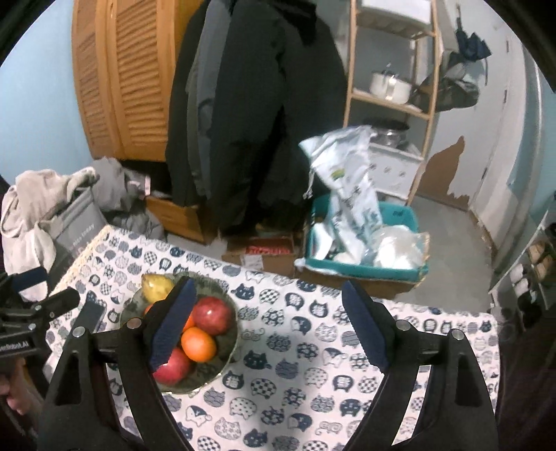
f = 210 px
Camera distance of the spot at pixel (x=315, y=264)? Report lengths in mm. 517 mm.
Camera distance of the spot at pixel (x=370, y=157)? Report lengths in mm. 616 mm.
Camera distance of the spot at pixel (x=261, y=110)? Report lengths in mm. 459 mm.
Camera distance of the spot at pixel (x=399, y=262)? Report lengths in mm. 500 mm.
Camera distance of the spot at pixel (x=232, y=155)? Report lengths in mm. 497 mm.
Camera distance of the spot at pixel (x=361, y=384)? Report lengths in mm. 275 mm.
